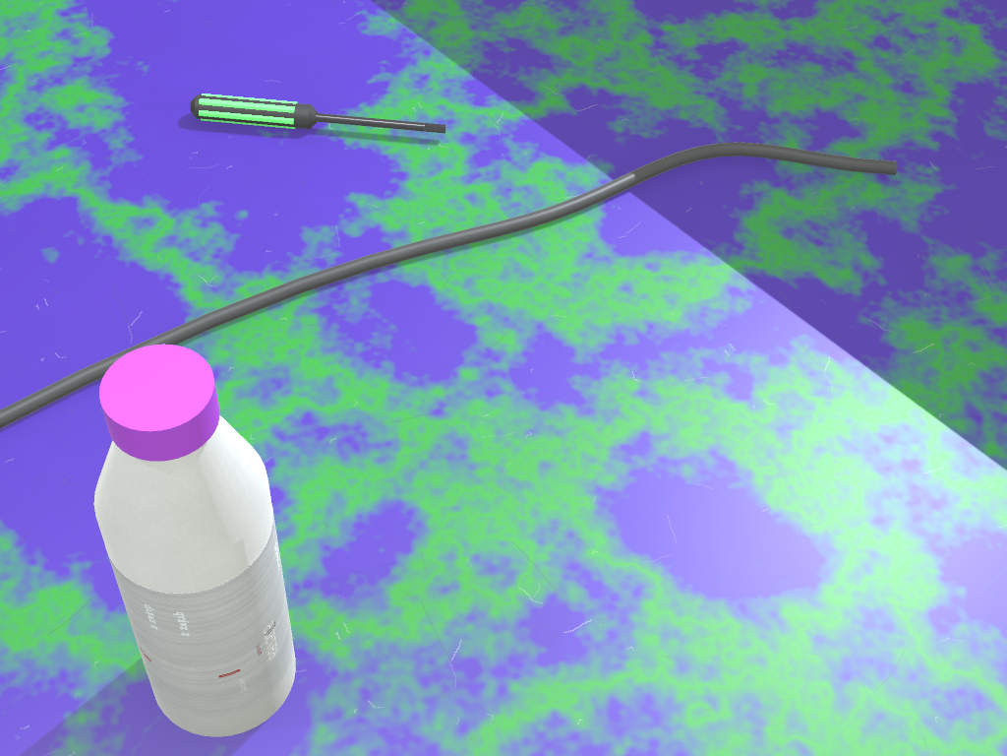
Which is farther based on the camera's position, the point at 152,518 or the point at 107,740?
the point at 107,740

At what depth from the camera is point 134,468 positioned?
14.67 inches

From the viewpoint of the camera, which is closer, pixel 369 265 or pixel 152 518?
pixel 152 518

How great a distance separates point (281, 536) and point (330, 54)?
297mm

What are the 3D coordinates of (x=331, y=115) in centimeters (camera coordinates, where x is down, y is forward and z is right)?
(-12.7, 66.9, -8.3)

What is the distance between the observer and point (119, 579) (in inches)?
16.10

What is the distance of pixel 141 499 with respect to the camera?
14.83 inches

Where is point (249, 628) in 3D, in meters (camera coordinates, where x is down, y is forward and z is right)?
(0.078, 0.427, -0.079)

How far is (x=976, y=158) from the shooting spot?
68.1 cm

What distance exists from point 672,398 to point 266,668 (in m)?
0.211

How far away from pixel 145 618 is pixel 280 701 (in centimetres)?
7.8

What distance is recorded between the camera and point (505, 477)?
545mm

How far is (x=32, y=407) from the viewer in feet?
1.810

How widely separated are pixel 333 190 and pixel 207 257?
7.0 centimetres

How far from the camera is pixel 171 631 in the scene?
1.364ft

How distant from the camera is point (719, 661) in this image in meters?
0.496

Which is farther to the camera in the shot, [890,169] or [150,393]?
[890,169]

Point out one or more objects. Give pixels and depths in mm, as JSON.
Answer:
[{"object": "bottle", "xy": [193, 544], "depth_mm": 384}]
